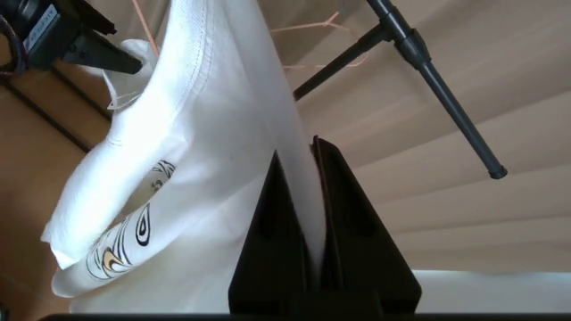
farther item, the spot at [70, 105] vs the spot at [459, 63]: the spot at [70, 105]
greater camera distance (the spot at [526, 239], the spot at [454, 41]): the spot at [526, 239]
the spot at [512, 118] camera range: 66.0 centimetres
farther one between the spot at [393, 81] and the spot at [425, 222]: the spot at [425, 222]
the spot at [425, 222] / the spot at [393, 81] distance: 59.5 centimetres
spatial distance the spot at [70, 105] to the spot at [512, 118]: 163.7 centimetres
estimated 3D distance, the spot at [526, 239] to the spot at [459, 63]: 66.0 centimetres
